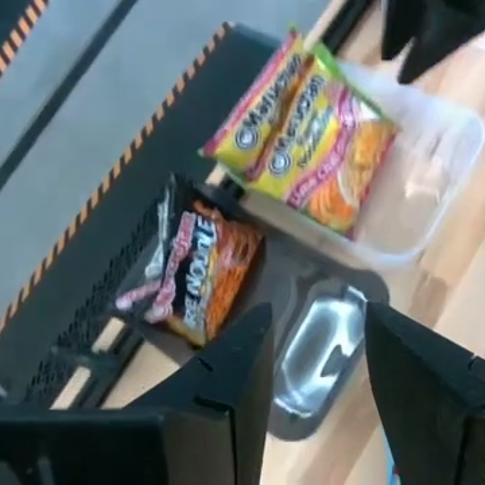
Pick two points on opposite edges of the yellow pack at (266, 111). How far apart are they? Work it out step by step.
Real span ~ 11.2 cm
Edges: (226, 165), (303, 63)
Span in the image = sqrt((303 - 226)**2 + (165 - 63)**2) = 128 px
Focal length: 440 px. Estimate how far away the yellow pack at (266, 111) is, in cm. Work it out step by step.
Distance = focal length * real span / span in the image = 440 * 11.2 / 128 = 38.5 cm
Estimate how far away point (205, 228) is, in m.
0.366
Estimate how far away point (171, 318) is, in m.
0.352
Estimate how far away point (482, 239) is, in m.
0.396
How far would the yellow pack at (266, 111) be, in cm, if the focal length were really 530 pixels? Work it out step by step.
Distance = focal length * real span / span in the image = 530 * 11.2 / 128 = 46.4 cm
